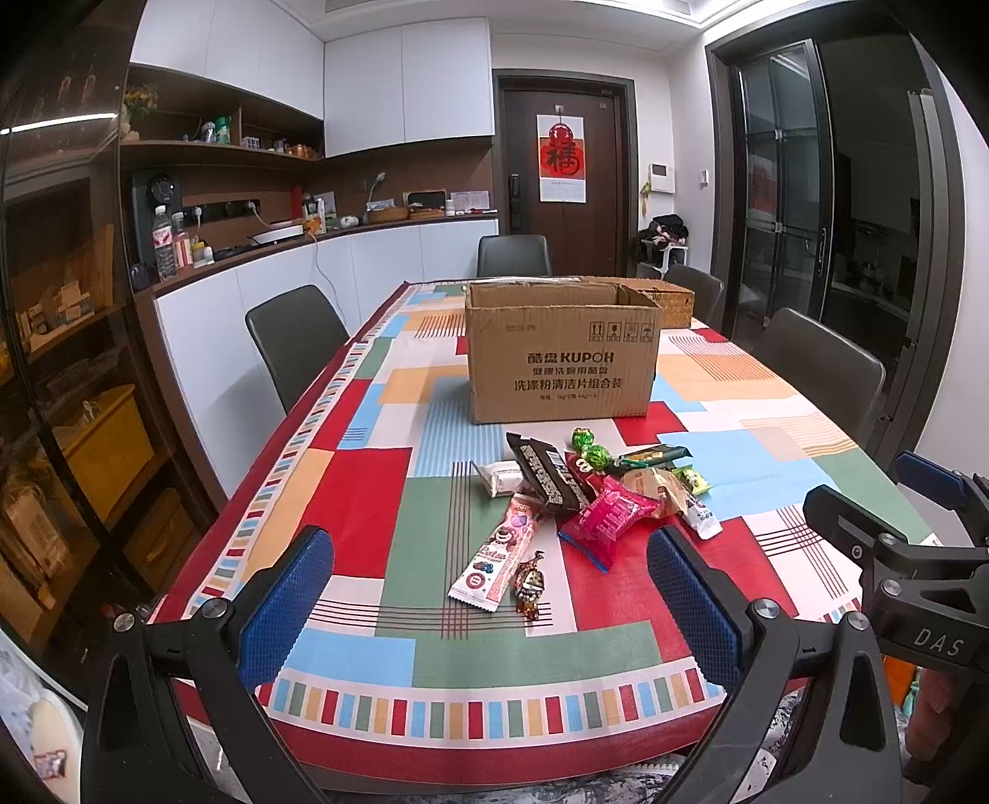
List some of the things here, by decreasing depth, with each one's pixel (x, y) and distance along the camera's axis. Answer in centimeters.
1. red wall calendar: [561, 143], 207.6 cm
2. gray chair: [514, 255], 184.5 cm
3. gray chair: [296, 333], 93.8 cm
4. gray chair: [708, 289], 88.9 cm
5. cardboard box: [675, 302], 77.2 cm
6. cardboard box: [550, 349], 42.0 cm
7. green wrapped candy: [582, 439], 41.0 cm
8. green wrapped candy: [598, 456], 37.7 cm
9. black snack packet: [661, 455], 35.5 cm
10. black snack packet: [544, 469], 34.6 cm
11. green wrapped candy: [692, 480], 34.2 cm
12. brown snack packet: [653, 482], 31.2 cm
13. pink snack packet: [596, 530], 28.9 cm
14. pink snack bar: [485, 581], 26.8 cm
15. gold wrapped candy: [529, 581], 26.0 cm

